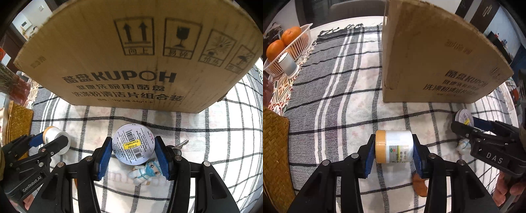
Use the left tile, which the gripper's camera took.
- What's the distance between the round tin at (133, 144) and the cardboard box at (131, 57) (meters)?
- approximately 0.081 m
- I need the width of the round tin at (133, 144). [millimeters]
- approximately 46 mm
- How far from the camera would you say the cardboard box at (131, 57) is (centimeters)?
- approximately 5.2 cm
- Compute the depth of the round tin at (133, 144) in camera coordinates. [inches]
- approximately 4.0 in
